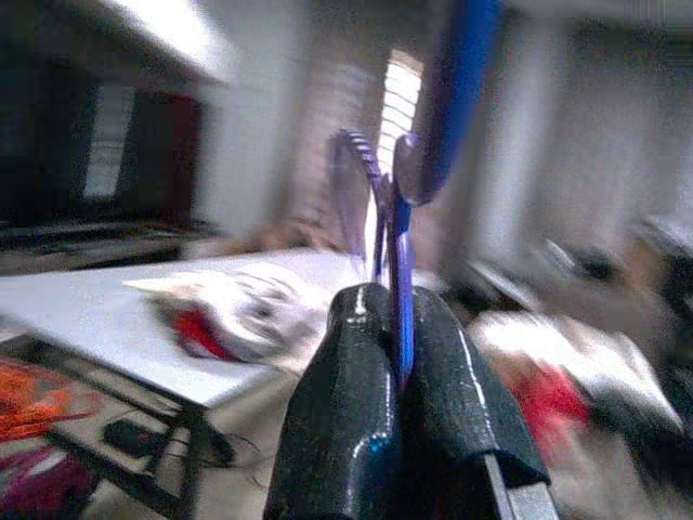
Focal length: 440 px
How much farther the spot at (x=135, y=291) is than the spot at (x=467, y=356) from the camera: 96.1 centimeters.
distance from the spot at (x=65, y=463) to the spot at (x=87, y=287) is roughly 48.7 centimeters
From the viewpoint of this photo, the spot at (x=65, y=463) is 111.8 centimeters away.
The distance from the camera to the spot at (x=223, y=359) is 76.0 centimeters.
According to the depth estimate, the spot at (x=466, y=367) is 6.5 centimeters from the camera.
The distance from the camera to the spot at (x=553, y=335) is 119.3 centimeters.
